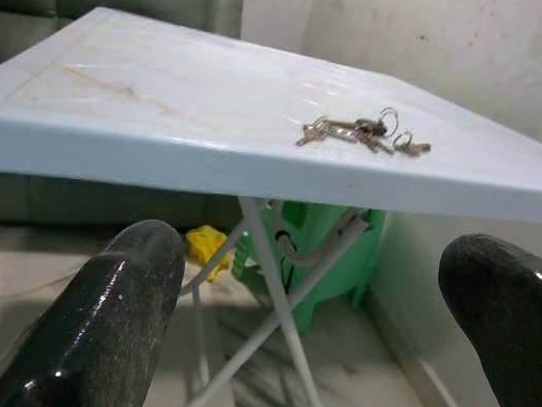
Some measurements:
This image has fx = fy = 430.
The distance from the camera to the surface at (388, 144) is 47 centimeters.
Of the surface at (287, 246) and the surface at (329, 243), the one nearer the lens is the surface at (329, 243).
The surface at (532, 74) sits 89 centimeters from the camera.
In camera coordinates, the surface at (262, 253) has a depth of 66 centimeters.
Checking the surface at (279, 69) against the surface at (351, 199), the one with less depth is the surface at (351, 199).
